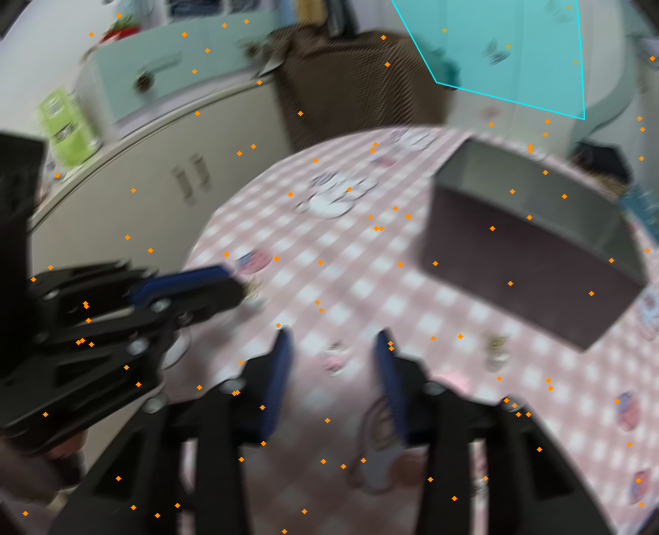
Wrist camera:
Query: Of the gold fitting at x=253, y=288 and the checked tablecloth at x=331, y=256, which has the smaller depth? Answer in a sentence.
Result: The nearer to the camera, of the gold fitting at x=253, y=288 and the checked tablecloth at x=331, y=256, is the gold fitting.
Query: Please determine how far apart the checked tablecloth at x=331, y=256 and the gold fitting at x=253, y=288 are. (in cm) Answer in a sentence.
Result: The Euclidean distance from the checked tablecloth at x=331, y=256 to the gold fitting at x=253, y=288 measures 6.5cm.
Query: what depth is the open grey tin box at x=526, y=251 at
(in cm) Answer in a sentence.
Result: The range from the camera to the open grey tin box at x=526, y=251 is 11.0cm.
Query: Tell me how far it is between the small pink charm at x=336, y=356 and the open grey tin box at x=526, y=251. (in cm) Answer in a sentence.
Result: Measured point to point, the small pink charm at x=336, y=356 and the open grey tin box at x=526, y=251 are 11.6cm apart.
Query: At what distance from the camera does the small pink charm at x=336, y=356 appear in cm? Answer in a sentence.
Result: The small pink charm at x=336, y=356 is at a depth of 14.0cm.
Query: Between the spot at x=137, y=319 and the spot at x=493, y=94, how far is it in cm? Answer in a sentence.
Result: The distance separating the spot at x=493, y=94 and the spot at x=137, y=319 is roughly 158.0cm.
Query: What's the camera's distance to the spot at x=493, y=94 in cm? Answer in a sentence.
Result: The spot at x=493, y=94 lies at roughly 97.7cm from the camera.
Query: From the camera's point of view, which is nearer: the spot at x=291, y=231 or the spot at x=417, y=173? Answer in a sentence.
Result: Between the spot at x=417, y=173 and the spot at x=291, y=231, the nearer to the camera turns out to be the spot at x=291, y=231.
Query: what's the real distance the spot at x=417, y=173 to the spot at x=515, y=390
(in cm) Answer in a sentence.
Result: From the spot at x=417, y=173 to the spot at x=515, y=390 it is 22.9cm.
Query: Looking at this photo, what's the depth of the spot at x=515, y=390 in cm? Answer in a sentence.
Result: The distance between the lens and the spot at x=515, y=390 is 10.8cm.
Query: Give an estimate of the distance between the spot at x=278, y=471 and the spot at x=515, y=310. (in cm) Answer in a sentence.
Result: The vector from the spot at x=278, y=471 to the spot at x=515, y=310 has a length of 16.0cm.
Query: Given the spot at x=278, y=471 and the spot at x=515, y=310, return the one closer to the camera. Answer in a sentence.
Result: The nearer to the camera, of the spot at x=278, y=471 and the spot at x=515, y=310, is the spot at x=278, y=471.
